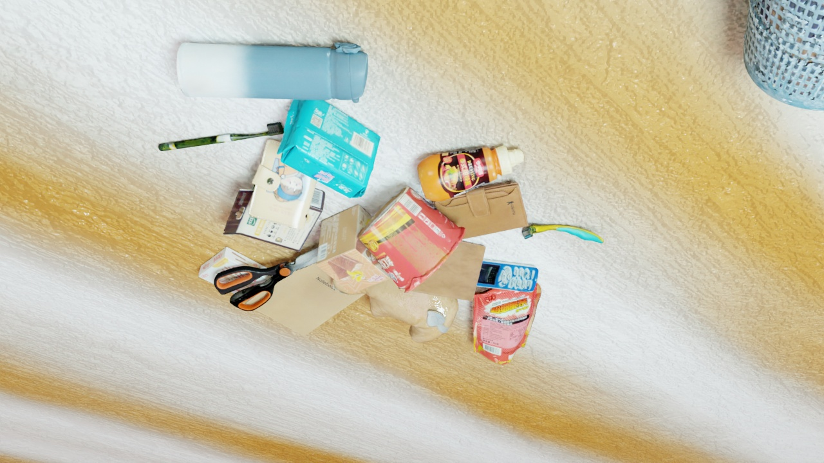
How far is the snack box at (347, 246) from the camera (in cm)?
94.6
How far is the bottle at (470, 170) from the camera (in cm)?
83.4
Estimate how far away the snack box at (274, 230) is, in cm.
91.0
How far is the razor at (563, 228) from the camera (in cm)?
96.3
